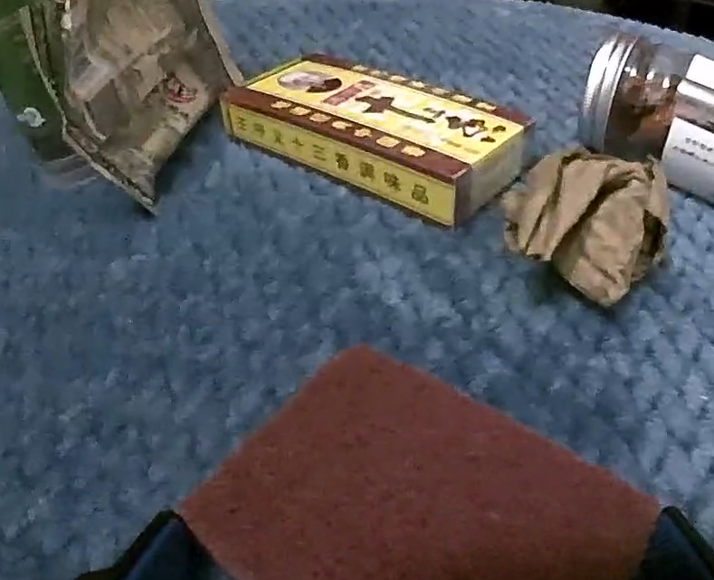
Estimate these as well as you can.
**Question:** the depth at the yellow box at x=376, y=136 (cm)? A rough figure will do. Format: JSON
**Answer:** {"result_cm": 19}

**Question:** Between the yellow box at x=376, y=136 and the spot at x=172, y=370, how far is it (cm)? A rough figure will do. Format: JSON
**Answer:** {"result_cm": 11}

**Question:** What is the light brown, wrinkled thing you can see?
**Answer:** It is a crumpled ball of brown paper.

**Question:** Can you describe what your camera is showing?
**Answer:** A yellow and brown box with Chinese writing, a plastic packet, a jar and a crumpled brown paper ball lie on a blue textured fabric, with a flat reddish-brown piece in front between the gripper's fingers.

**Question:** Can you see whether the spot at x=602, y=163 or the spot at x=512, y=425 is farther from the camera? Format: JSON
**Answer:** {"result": "spot at x=602, y=163"}

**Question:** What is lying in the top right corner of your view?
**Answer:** A clear jar with a silver lid

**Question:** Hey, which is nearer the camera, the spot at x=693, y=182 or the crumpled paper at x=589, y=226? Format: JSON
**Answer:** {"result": "crumpled paper at x=589, y=226"}

